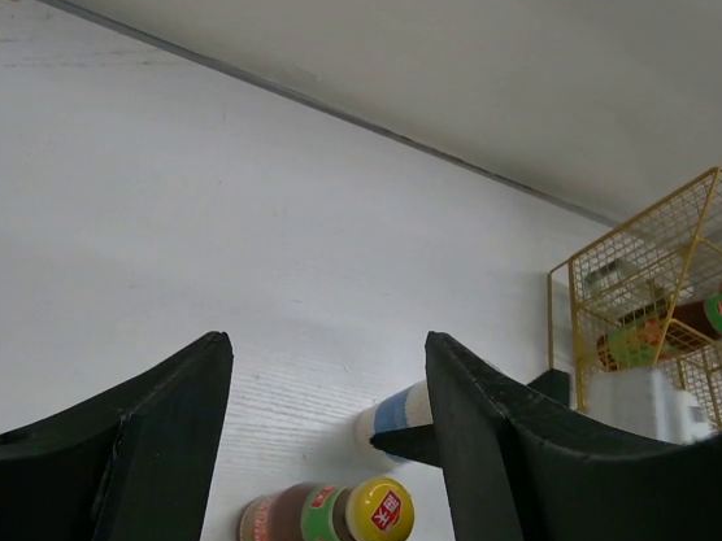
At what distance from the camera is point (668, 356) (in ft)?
1.905

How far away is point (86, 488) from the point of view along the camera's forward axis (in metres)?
0.065

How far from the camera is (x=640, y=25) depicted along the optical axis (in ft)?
1.887

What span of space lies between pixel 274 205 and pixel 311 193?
1.96 inches

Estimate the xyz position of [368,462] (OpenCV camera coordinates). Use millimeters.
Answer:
(6, 172, 448)

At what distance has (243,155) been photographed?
0.548 meters

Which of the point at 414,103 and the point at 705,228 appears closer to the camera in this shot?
the point at 705,228

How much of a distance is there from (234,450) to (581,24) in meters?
0.570

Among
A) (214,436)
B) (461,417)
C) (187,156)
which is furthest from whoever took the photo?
(187,156)

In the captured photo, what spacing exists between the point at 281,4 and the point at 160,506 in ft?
1.878

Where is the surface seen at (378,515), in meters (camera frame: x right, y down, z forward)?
(0.008, 0.117, 0.238)

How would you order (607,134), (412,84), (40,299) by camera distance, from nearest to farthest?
(40,299) → (412,84) → (607,134)

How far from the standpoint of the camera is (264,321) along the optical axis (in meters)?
0.467

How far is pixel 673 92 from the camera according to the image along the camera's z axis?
0.653 m

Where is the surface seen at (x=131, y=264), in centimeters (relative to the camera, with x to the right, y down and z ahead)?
(-19.9, -0.6, 43.3)

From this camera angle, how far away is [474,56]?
1.993 ft

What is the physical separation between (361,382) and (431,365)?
14.11 inches

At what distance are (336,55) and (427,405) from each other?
43.3cm

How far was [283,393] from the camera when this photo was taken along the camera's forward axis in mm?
442

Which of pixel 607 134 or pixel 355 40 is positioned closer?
pixel 355 40

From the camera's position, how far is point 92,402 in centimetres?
9.0

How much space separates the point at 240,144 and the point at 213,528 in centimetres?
37.9

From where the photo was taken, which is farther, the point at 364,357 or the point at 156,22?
the point at 156,22
